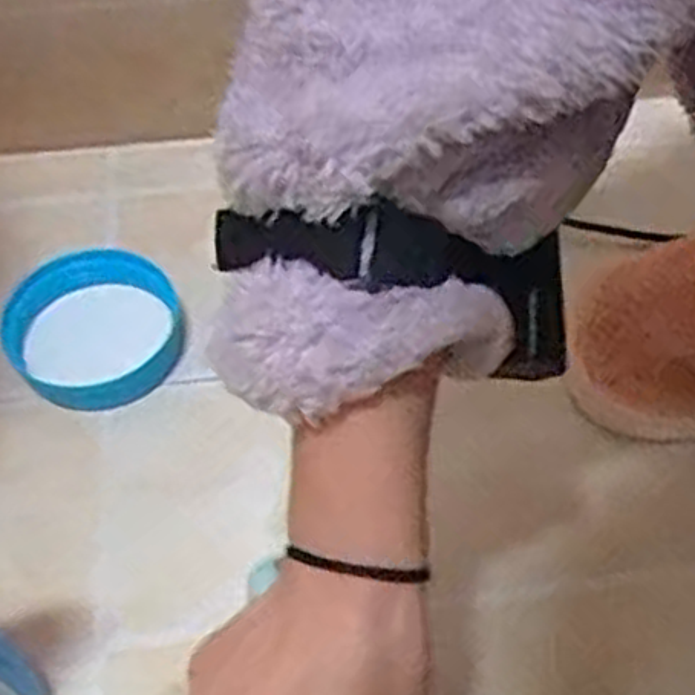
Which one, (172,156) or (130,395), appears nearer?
(130,395)

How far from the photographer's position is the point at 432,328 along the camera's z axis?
32.1 cm

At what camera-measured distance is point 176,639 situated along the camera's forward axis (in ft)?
1.662

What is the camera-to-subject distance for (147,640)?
0.508m

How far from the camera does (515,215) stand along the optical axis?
0.326 metres

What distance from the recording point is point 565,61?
288 mm

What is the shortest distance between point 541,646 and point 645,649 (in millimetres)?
51

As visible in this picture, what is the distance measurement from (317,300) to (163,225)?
40.1cm

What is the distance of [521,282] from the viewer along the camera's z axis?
36.0 cm

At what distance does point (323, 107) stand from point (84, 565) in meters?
0.320

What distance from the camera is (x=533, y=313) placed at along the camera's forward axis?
36.8cm

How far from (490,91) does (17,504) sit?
374 millimetres

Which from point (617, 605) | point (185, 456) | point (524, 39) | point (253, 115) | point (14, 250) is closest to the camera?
point (524, 39)

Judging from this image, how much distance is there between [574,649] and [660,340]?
163 millimetres

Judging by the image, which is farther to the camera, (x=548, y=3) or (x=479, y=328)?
(x=479, y=328)

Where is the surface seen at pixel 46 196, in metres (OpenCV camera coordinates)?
(-0.189, -0.094, 0.696)

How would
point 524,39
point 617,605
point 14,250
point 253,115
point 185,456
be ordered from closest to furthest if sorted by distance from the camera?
point 524,39 < point 253,115 < point 617,605 < point 185,456 < point 14,250

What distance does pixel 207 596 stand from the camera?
0.520 meters

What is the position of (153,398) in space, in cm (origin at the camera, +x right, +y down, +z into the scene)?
(-10.6, 2.9, 59.3)

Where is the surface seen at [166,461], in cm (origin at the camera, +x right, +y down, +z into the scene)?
(-9.7, 6.2, 57.6)

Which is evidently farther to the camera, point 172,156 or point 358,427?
point 172,156

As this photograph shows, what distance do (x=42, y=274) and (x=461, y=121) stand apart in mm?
379

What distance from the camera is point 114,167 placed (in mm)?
699
